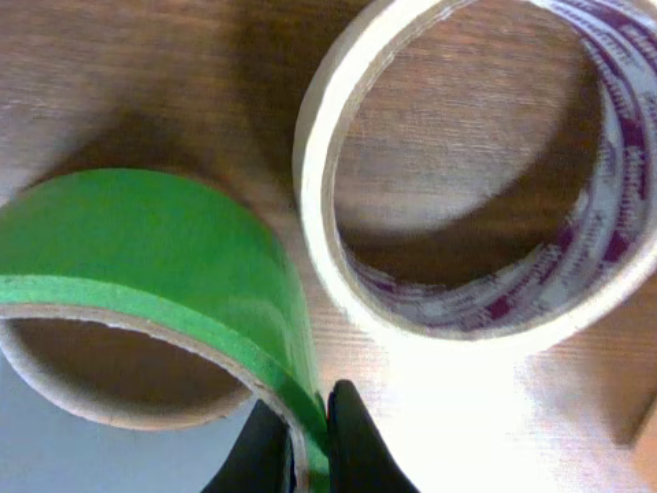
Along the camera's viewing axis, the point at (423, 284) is 0.130 m out.
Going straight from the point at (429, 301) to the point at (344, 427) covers 0.061 m.
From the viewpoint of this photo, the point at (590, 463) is 0.176 m away.
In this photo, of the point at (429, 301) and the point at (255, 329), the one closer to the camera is the point at (255, 329).
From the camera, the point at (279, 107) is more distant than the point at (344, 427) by 0.033 m.
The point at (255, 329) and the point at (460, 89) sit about 0.077 m from each other.
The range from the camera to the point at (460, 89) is 0.108 m.
